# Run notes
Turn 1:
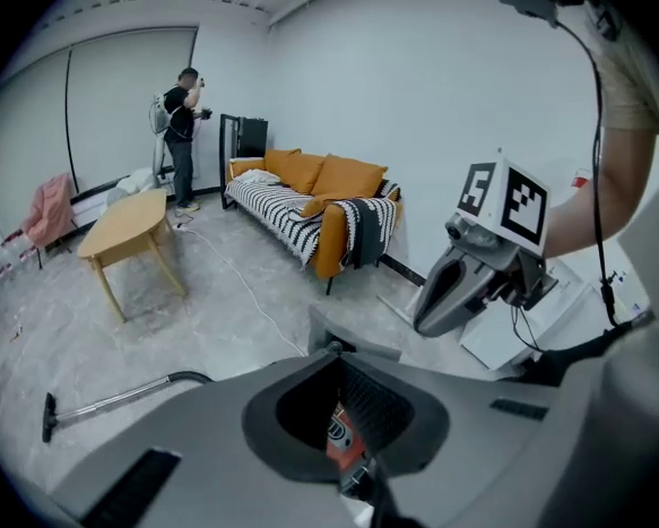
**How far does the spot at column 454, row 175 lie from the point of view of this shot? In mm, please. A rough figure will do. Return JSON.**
{"value_mm": 849}

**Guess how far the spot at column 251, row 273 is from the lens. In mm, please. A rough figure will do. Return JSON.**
{"value_mm": 1087}

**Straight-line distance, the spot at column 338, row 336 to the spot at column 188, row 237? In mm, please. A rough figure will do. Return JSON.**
{"value_mm": 1617}

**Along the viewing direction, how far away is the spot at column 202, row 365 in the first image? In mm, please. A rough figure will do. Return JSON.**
{"value_mm": 574}

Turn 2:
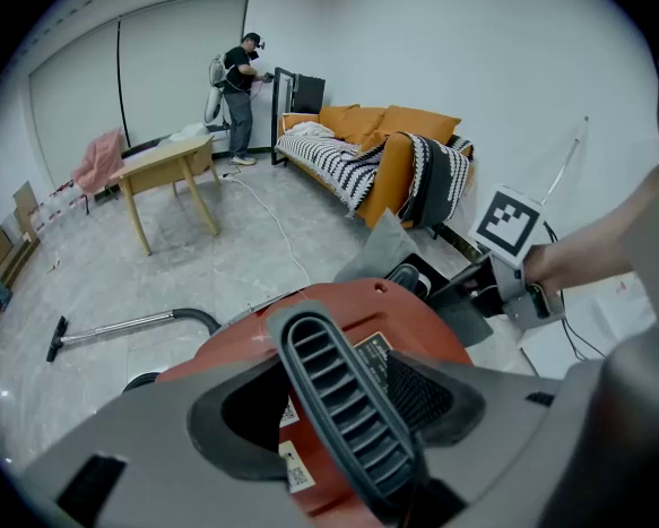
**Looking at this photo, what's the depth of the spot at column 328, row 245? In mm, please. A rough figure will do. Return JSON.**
{"value_mm": 876}

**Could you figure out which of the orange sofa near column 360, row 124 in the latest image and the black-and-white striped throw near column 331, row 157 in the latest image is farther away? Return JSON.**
{"value": "orange sofa"}

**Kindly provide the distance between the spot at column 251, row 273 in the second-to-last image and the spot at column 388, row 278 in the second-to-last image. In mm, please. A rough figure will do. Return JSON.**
{"value_mm": 1000}

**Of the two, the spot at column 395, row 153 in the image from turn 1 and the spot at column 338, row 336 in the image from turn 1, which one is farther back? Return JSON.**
{"value": "spot at column 395, row 153 in the image from turn 1"}

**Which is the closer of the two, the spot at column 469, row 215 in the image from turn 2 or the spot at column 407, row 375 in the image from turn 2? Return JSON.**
{"value": "spot at column 407, row 375 in the image from turn 2"}

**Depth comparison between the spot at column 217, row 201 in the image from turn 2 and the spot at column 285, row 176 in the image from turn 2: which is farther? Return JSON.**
{"value": "spot at column 285, row 176 in the image from turn 2"}

